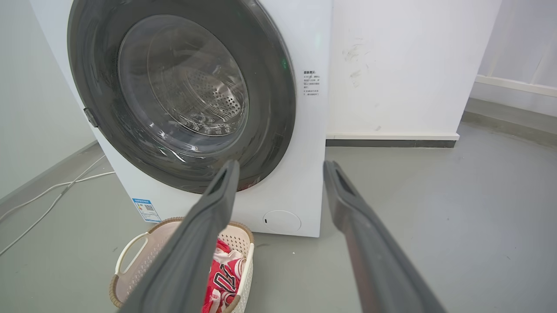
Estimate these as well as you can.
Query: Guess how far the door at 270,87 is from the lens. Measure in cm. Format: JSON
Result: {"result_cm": 37.7}
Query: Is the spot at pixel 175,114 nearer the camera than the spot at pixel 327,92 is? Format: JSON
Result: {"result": false}
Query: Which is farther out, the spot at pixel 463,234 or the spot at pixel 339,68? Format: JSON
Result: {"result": "spot at pixel 339,68"}
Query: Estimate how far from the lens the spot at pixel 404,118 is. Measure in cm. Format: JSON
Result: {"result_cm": 100.7}
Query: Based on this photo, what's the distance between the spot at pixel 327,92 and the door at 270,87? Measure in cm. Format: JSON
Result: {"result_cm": 11.1}
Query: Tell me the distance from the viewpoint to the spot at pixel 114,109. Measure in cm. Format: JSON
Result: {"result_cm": 48.7}
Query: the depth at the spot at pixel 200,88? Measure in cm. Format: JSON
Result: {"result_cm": 48.5}
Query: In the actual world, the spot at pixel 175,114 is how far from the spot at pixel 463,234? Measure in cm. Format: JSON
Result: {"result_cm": 91.5}
